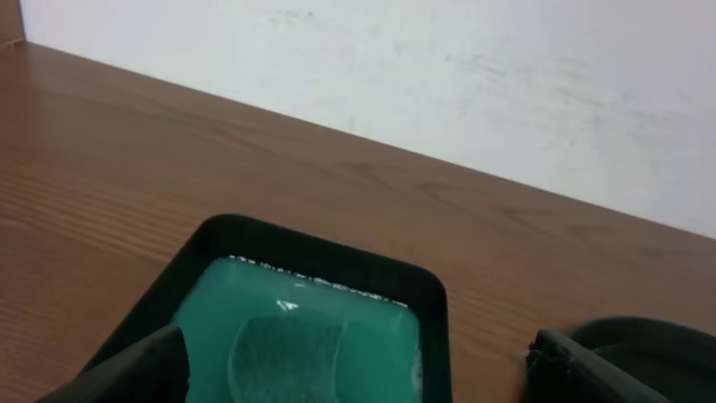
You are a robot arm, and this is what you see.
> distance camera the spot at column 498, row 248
44.6 cm.
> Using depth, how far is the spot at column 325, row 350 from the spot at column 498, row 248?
24.9 cm.
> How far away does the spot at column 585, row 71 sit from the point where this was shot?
53.3 cm.
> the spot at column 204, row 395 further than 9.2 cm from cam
Yes.
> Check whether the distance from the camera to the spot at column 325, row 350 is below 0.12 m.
No.
